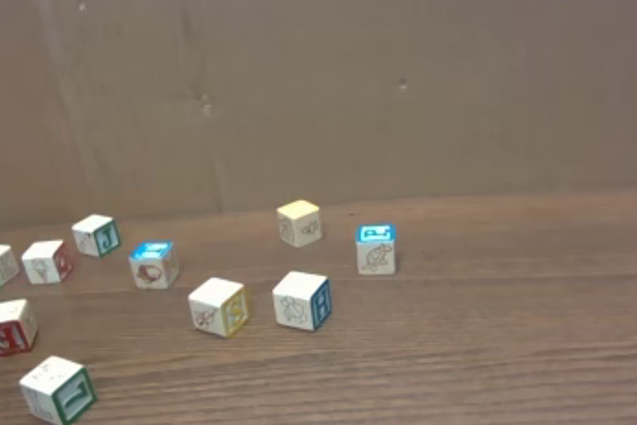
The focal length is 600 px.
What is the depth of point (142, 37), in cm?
56.9
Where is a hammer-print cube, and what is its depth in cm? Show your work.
Location: (10, 322)
Edge pixels: (3, 302), (14, 352)
Size in pixels = √((14 - 3)² + (352 - 302)²) = 51 px
Physical size ≈ 4.0 cm
Depth = focal length · physical size / size in pixels = 600 · 4.0 / 51 = 47.1 cm
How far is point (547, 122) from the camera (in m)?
0.553
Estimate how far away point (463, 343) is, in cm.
39.5
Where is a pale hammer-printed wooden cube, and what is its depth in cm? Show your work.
Location: (56, 387)
Edge pixels: (31, 412), (85, 371)
Size in pixels = √((85 - 31)² + (412 - 371)²) = 68 px
Physical size ≈ 4.4 cm
Depth = focal length · physical size / size in pixels = 600 · 4.4 / 68 = 38.8 cm
